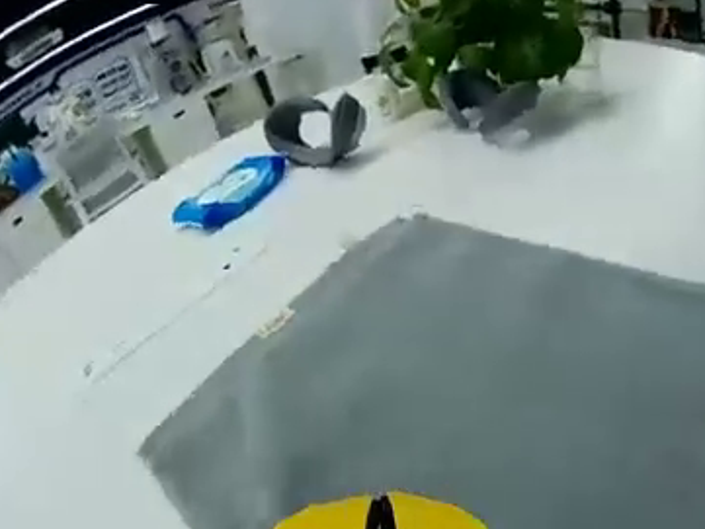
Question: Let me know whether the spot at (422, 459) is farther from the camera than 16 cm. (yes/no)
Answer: yes

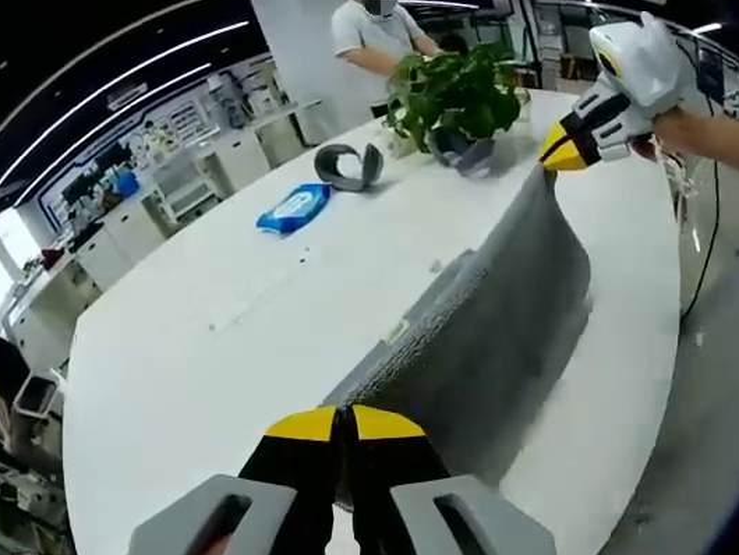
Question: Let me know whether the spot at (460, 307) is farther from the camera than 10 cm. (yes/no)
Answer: yes

